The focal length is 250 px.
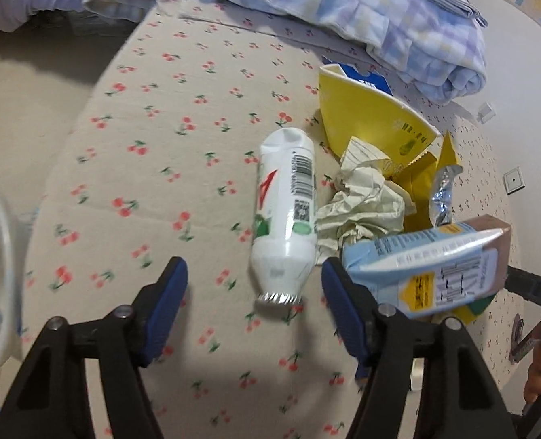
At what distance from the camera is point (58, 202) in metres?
0.12

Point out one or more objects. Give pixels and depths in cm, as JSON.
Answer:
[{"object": "white bottle", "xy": [284, 208], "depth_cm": 14.0}, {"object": "cherry-print counter", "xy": [167, 115], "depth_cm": 17.0}]

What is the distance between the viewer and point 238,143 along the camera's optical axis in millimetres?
184

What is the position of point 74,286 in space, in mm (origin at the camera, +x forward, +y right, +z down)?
(113, -118, 44)

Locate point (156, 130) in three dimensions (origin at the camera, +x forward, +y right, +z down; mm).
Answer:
(163, -85, -65)

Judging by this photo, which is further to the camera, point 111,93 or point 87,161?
point 111,93

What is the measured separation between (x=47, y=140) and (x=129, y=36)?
44.7cm

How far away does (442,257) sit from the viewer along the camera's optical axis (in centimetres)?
11.9

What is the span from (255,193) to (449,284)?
0.483 ft

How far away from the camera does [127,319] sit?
0.07 meters

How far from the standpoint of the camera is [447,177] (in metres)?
0.13

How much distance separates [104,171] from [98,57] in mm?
689

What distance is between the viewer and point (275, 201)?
143 mm

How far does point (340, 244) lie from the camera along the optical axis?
0.17 metres

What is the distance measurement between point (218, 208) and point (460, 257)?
0.16m

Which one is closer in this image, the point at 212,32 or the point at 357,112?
the point at 357,112

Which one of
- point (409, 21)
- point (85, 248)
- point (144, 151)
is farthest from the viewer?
point (409, 21)

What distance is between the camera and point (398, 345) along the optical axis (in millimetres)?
62
